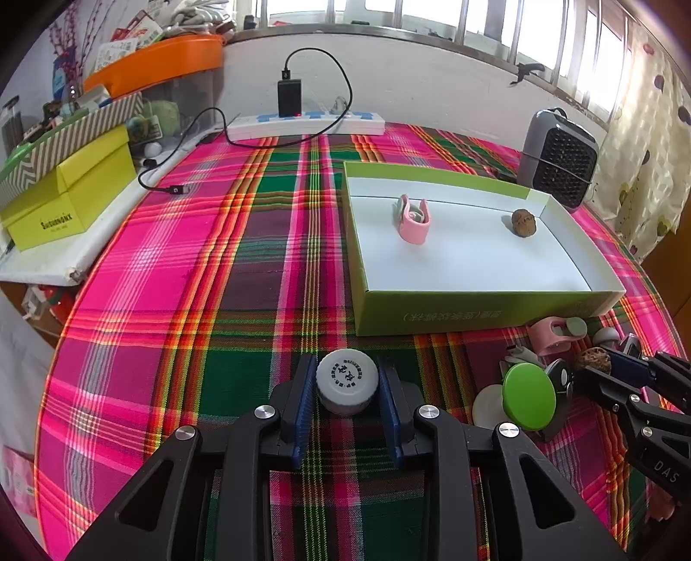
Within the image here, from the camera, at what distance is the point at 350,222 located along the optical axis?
152 mm

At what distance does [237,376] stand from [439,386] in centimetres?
10.2

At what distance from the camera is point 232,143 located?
0.324m

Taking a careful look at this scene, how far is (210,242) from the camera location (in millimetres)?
183

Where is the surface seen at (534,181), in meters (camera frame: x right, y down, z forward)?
(0.241, -0.144, 0.254)

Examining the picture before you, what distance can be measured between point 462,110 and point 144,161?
636 millimetres

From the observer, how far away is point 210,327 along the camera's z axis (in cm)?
13.7

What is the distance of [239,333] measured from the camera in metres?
0.136

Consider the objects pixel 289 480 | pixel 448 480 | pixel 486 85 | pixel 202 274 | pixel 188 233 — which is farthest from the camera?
pixel 486 85

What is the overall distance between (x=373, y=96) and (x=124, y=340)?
1.921ft

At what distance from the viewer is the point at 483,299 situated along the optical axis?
4.72 inches

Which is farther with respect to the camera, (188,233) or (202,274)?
(188,233)

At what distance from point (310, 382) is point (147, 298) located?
0.133 m

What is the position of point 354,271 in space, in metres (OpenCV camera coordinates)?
(0.005, -0.012, 0.141)

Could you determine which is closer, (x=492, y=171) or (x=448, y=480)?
(x=448, y=480)

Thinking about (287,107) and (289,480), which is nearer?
(289,480)

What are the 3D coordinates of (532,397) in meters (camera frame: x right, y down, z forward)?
(0.082, 0.045, 0.088)

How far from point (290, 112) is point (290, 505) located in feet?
1.527

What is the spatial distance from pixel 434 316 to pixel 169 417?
14.5cm

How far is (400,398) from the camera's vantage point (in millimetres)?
85

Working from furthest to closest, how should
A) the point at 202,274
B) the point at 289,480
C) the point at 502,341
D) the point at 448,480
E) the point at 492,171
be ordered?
the point at 492,171 > the point at 202,274 > the point at 502,341 > the point at 289,480 > the point at 448,480

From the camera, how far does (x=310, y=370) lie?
10.6 cm

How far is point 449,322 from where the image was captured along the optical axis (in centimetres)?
13.4
